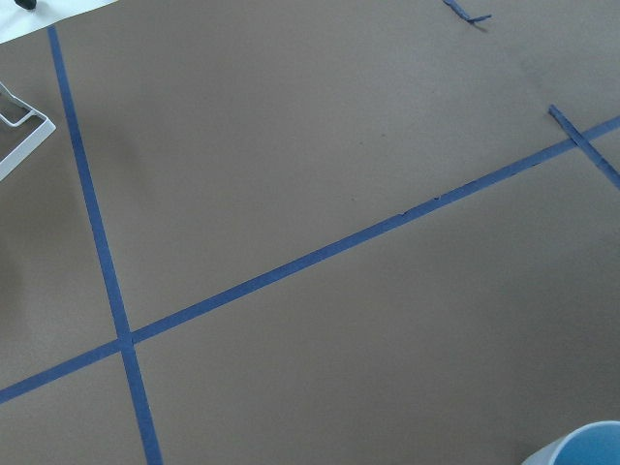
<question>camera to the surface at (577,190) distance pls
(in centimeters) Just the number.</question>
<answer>35.6</answer>
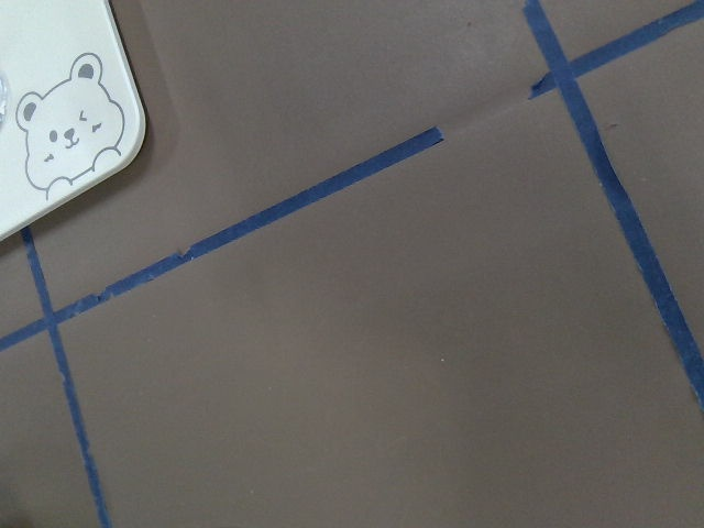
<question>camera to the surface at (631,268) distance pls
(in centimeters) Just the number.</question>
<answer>26.6</answer>
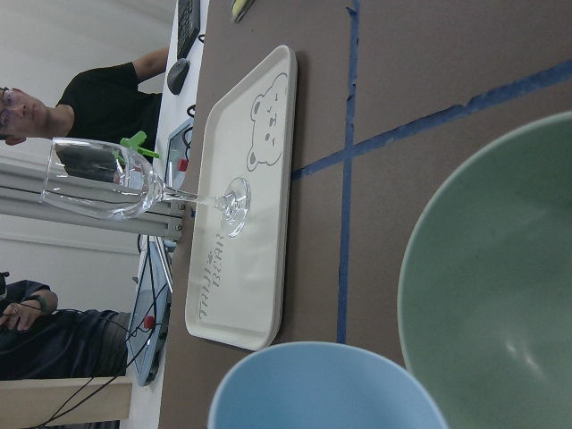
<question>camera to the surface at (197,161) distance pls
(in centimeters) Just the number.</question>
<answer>64.2</answer>
